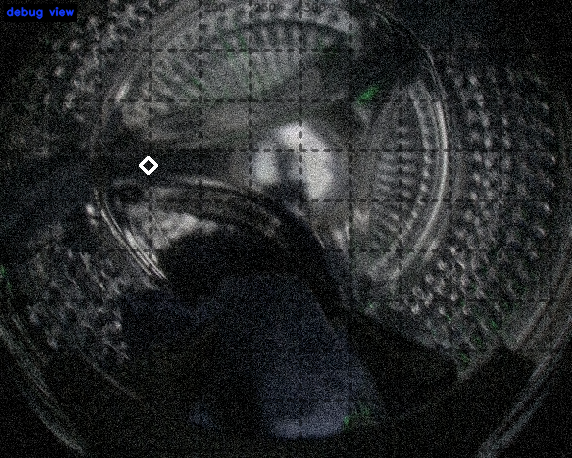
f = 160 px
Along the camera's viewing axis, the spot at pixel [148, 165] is 4.5in out.
